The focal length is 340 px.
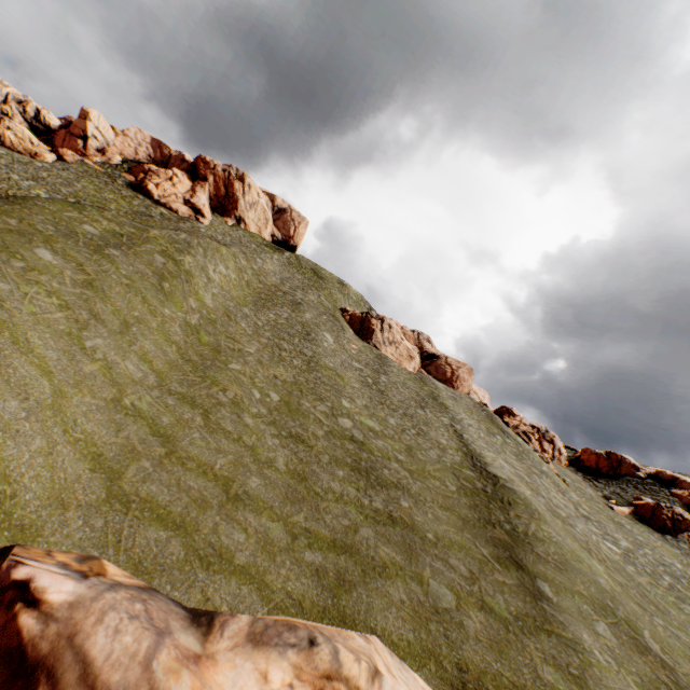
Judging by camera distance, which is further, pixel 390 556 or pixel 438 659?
pixel 390 556

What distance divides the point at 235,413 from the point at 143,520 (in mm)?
8835

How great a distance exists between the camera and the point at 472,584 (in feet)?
49.8

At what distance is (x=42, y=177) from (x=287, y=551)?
51856mm

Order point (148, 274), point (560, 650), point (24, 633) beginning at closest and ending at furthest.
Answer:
point (24, 633) → point (560, 650) → point (148, 274)

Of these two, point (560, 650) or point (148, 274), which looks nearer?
point (560, 650)

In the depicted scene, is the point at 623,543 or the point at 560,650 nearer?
the point at 560,650

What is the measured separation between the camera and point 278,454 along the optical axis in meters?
18.4

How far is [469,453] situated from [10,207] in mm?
36228

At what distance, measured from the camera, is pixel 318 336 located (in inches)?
1563

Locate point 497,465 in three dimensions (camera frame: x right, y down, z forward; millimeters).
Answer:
(12989, 10235, 29375)

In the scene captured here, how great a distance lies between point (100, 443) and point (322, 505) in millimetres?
9632

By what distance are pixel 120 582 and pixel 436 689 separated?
9759mm

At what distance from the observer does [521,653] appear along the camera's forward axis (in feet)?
41.3

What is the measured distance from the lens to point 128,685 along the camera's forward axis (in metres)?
5.16

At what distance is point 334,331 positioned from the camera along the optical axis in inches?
1848

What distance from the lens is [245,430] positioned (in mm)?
18750

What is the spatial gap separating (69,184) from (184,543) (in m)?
51.4

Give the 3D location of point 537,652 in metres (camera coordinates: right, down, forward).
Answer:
(7.19, 11.50, 12.89)

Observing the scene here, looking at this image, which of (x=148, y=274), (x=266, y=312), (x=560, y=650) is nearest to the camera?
(x=560, y=650)

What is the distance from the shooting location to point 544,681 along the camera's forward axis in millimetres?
11828

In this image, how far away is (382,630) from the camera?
11.4 m

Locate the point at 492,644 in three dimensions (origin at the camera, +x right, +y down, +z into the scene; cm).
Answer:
(536, 1090, 1257)
